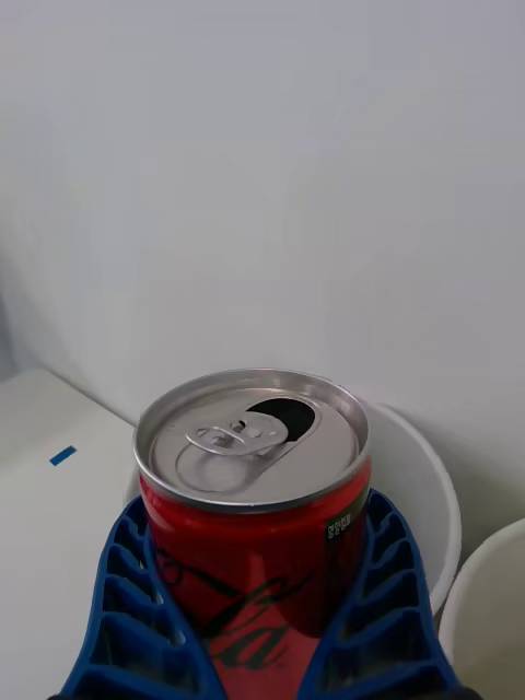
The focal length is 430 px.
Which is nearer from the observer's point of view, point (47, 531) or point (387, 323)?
point (387, 323)

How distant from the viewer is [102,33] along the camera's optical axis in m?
0.33

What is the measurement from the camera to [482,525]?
33.7 cm

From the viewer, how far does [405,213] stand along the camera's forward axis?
0.26m

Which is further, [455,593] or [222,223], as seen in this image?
[222,223]

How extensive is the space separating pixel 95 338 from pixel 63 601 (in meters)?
0.33

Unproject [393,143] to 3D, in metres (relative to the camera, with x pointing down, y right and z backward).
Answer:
(-0.118, 0.076, -0.241)

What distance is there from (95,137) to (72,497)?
1.428ft

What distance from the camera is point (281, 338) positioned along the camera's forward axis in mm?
373

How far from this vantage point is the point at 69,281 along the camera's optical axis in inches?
22.66

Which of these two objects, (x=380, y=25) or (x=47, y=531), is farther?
(x=47, y=531)

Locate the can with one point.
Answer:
(255, 514)

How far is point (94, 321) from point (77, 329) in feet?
0.22

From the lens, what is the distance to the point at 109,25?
0.33 m

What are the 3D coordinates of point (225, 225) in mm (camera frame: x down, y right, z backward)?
(-104, -26, -351)

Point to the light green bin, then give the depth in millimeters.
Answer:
[492,580], 230 millimeters

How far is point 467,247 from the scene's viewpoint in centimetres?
24.3

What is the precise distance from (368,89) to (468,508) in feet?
1.00

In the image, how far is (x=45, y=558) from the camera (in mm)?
494
